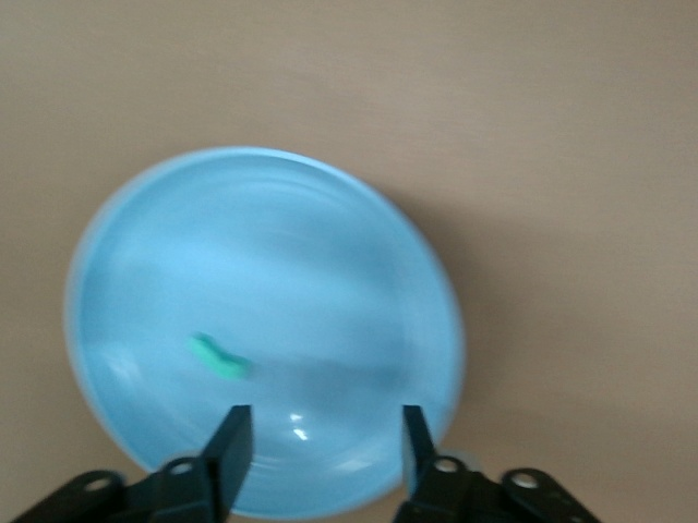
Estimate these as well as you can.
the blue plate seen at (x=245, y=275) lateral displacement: 0.045 m to the left
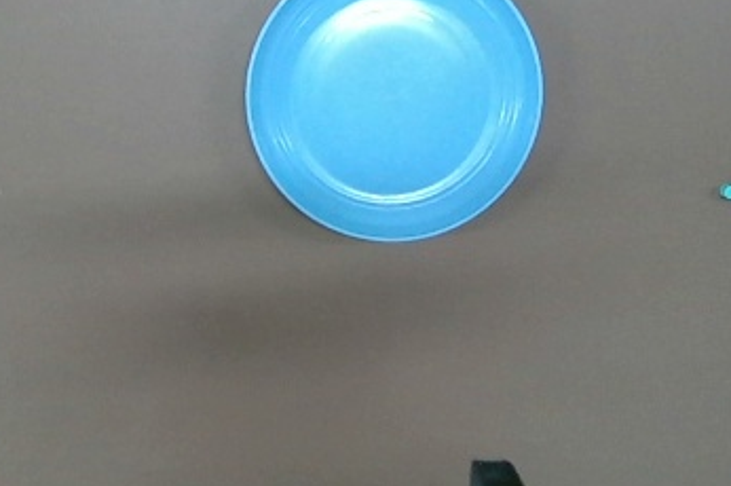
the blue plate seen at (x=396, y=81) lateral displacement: 0.087 m to the right
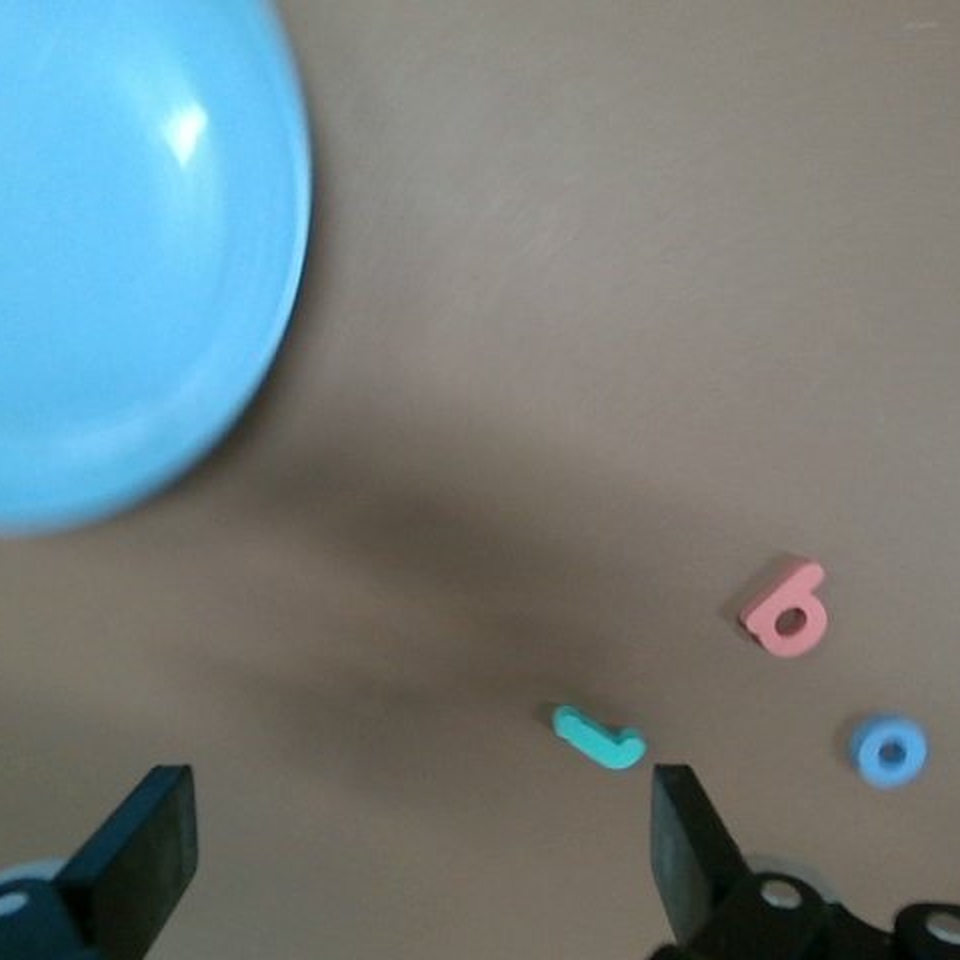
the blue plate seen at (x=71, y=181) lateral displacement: 0.110 m to the left
